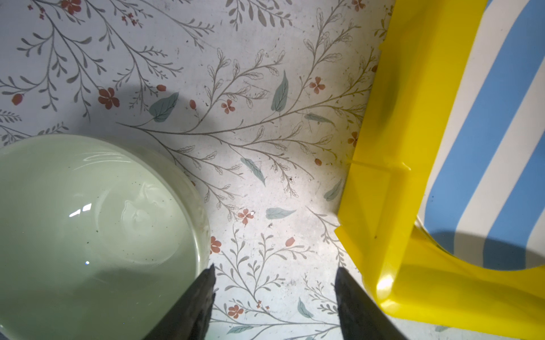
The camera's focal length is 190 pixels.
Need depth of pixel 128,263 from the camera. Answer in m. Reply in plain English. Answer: The range from the camera to pixel 128,263 is 0.199 metres.
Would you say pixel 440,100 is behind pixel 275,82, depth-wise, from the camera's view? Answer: No
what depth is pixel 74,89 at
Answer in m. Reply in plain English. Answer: From the viewpoint of this photo, pixel 74,89 is 0.174 metres away.
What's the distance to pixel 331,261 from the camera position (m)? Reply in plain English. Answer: The depth of pixel 331,261 is 0.209 metres.
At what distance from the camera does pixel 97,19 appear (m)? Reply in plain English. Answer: In camera coordinates, pixel 97,19 has a depth of 0.167 metres.
